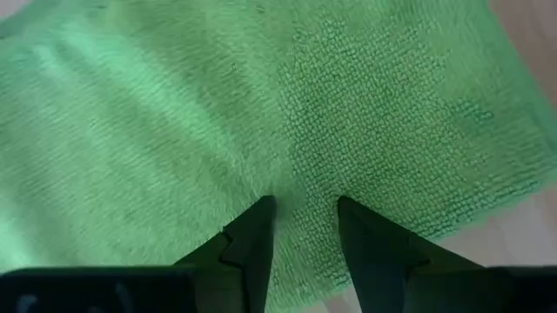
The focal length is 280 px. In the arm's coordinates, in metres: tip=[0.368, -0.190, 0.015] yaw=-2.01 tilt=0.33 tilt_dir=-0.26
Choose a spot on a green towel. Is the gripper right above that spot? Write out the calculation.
Green towel: at (190, 105)
Where the gripper would land: (307, 207)
Offset right in the image ≈ -0.045 m
Offset up in the image ≈ 0.040 m
Image right, in the arm's axes = (cos(yaw), sin(yaw)) = (cos(-2.01), sin(-2.01)) = (-0.425, -0.905)
Image up, in the arm's axes = (-sin(yaw), cos(yaw)) = (0.905, -0.425)
Move = offset right × image right + offset up × image up = -0.045 × (-0.425, -0.905) + 0.040 × (0.905, -0.425) = (0.055, 0.024) m
New position = tip + move = (0.368, -0.190) + (0.055, 0.024) = (0.423, -0.166) m
Distance to move = √(0.055² + 0.024²) = 0.060 m
Lined up (within 0.02 m)? 0.060 ≥ 0.02, so no
